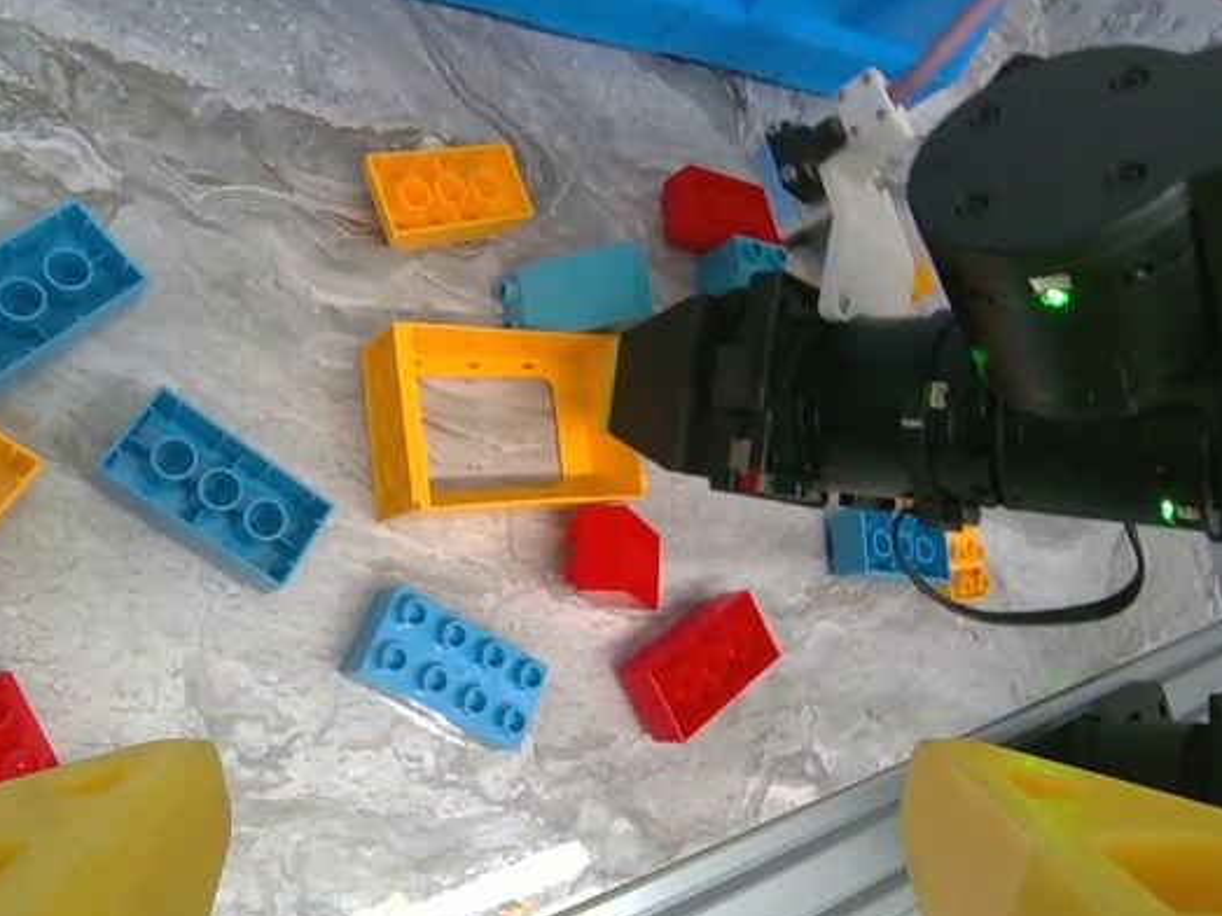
If a zoomed-in crop is centered on the flat red brick at (699, 667) and I want it on the studded blue brick at (449, 667) instead, which way do I slide the crop, left or right?
left

From the camera's angle, does the studded blue brick at (449, 667) head right if it's pushed away from the flat red brick at (699, 667)?
no

